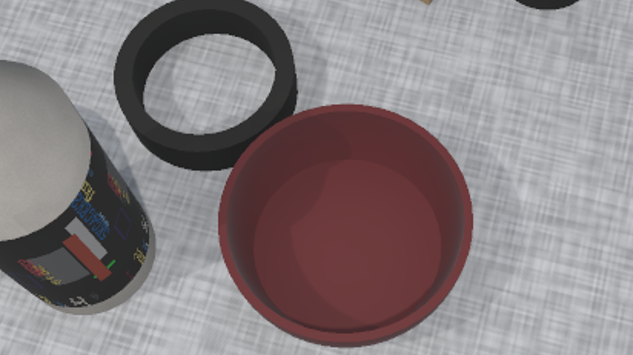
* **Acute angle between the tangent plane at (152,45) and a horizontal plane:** 89°
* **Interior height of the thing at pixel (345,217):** 3.9cm
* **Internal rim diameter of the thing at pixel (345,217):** 11.3cm
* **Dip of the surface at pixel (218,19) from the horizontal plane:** 90°
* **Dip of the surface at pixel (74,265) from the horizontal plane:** 90°
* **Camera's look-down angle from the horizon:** 66°
